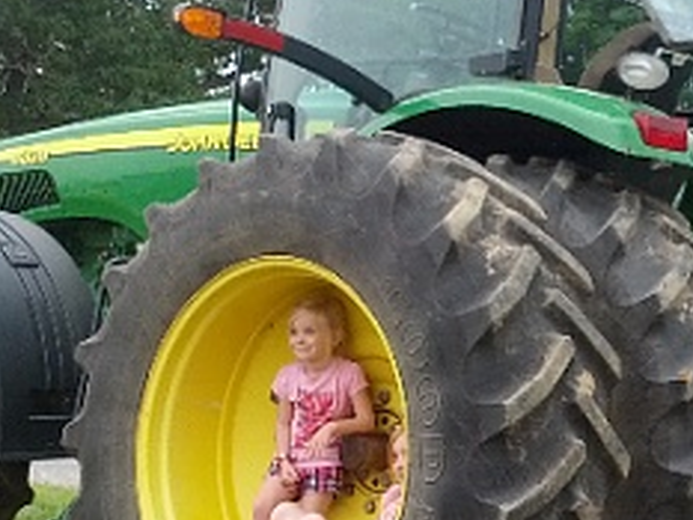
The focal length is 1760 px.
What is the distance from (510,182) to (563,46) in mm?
1086

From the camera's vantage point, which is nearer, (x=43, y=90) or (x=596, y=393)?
(x=596, y=393)

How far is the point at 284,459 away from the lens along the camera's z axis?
491cm

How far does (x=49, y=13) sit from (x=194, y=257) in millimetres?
21053

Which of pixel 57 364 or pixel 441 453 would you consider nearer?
pixel 441 453

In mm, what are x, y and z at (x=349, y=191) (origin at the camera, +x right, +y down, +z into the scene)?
(9, -174, 4501)

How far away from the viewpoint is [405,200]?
4375mm

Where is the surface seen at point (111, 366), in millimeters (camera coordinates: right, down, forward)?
(-660, 303, 5060)

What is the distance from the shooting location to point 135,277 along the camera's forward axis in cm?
506

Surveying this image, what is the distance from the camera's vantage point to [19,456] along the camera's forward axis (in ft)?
19.8

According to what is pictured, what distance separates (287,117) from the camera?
20.2ft

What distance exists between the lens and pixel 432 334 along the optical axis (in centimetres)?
423

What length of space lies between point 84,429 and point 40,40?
21.0 metres

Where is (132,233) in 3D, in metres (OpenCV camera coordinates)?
(-0.86, -0.11, 7.19)

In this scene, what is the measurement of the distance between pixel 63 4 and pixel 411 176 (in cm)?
2180

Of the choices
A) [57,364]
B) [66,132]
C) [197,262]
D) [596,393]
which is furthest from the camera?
[66,132]

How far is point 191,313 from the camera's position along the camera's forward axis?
495 centimetres

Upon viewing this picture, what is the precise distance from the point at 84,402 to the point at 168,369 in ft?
0.93

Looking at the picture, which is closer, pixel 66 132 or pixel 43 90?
pixel 66 132

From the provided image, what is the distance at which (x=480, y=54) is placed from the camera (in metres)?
5.42

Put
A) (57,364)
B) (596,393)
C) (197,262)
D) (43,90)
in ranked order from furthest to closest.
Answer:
(43,90)
(57,364)
(197,262)
(596,393)

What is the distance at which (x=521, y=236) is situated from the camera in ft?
14.0

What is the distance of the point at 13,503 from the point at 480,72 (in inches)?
92.9
